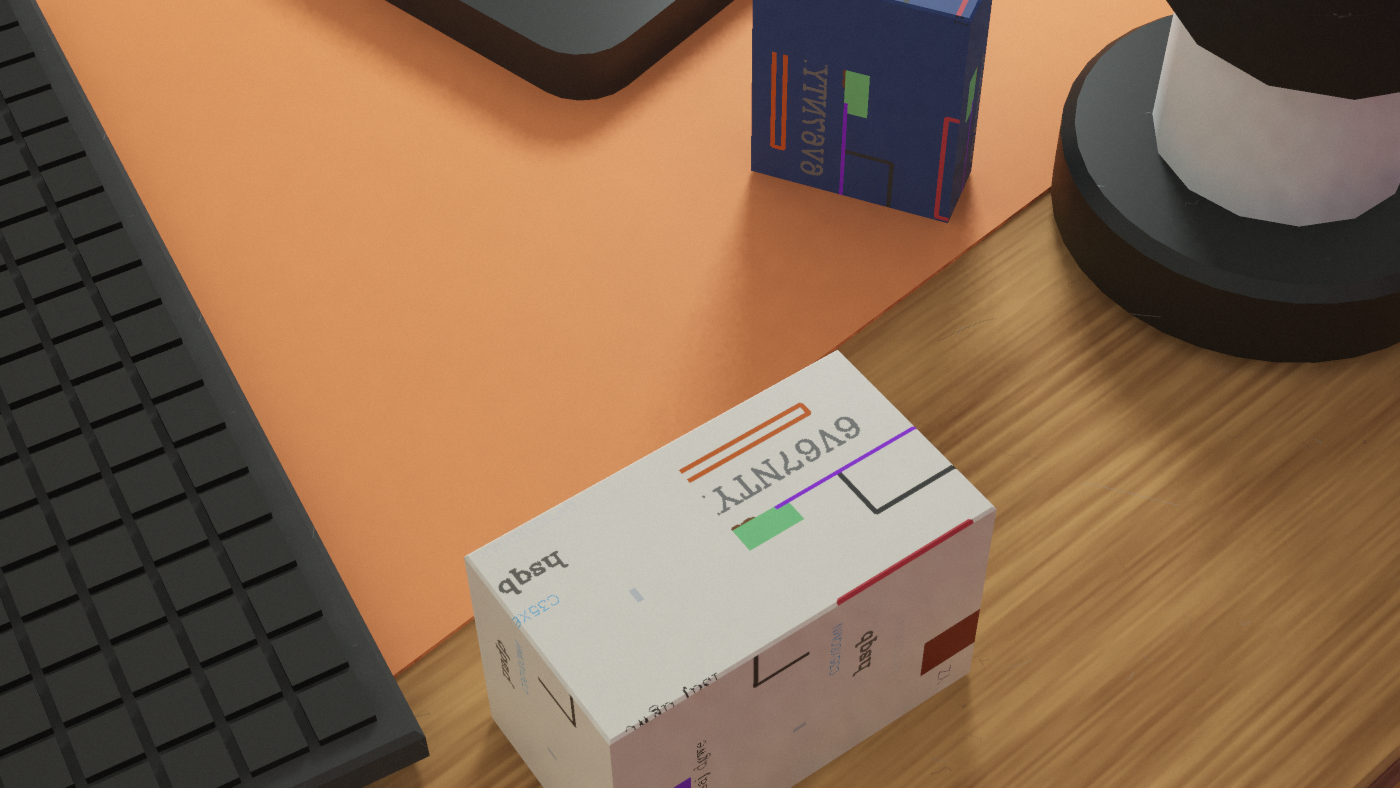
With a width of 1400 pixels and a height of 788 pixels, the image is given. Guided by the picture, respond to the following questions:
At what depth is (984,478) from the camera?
610mm

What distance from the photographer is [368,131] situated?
0.708m

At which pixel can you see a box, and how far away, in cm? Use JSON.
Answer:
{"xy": [736, 596], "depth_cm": 49.1}

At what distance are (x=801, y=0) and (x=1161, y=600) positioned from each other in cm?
21.1

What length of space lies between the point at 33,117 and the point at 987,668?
0.369 metres

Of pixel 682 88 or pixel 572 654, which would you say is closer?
pixel 572 654

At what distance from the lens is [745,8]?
74.8cm

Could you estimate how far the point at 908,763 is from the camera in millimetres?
549

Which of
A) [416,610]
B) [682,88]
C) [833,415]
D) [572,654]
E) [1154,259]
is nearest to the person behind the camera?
[572,654]

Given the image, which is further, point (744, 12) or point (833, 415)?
point (744, 12)

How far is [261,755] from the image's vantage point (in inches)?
20.94

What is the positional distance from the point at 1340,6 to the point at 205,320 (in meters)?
0.354

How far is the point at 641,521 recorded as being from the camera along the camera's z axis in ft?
1.660

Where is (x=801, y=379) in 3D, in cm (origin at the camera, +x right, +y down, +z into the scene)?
(2.7, -0.4, 53.5)

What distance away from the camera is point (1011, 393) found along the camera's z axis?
24.85 inches

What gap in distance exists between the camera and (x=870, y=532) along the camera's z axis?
503mm

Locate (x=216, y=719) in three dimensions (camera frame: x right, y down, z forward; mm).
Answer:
(-128, 86, 542)

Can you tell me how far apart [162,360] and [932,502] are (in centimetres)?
24.9
